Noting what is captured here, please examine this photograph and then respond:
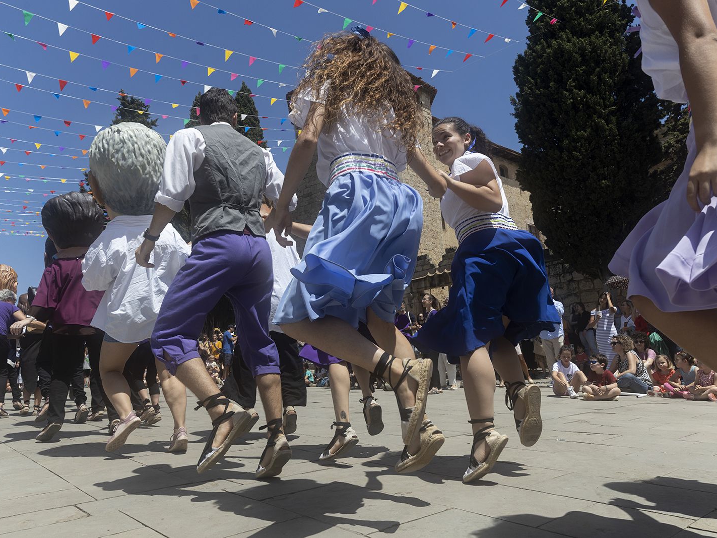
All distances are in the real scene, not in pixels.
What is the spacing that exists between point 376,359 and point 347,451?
1.13 metres

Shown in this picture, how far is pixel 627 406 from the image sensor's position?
5805mm

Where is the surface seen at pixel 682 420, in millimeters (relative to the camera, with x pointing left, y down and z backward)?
(-2492, 1161, -4504)

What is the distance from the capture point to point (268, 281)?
2.99m

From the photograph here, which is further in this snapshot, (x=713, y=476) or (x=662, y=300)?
(x=713, y=476)

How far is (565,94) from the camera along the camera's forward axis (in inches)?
648

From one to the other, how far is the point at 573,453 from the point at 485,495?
3.50ft

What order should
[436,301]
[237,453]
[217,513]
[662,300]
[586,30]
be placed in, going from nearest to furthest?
[662,300] → [217,513] → [237,453] → [436,301] → [586,30]

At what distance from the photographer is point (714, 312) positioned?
4.77ft

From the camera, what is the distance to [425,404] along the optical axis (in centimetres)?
201

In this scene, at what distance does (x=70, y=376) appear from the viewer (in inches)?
185

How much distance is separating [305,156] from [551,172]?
51.7 feet

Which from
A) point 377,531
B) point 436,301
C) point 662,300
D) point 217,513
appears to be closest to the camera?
point 662,300

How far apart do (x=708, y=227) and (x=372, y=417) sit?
1651mm

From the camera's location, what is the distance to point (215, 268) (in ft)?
8.88

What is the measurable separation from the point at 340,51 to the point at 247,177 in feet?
2.55

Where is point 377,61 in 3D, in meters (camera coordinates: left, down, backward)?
(-0.08, -0.95, -2.67)

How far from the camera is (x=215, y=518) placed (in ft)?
6.68

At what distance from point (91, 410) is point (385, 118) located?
5150mm

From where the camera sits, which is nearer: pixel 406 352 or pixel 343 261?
pixel 343 261

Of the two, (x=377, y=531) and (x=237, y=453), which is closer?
(x=377, y=531)

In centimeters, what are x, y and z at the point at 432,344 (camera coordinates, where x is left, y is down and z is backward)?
(-34, 35, -273)

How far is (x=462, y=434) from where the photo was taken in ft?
12.8
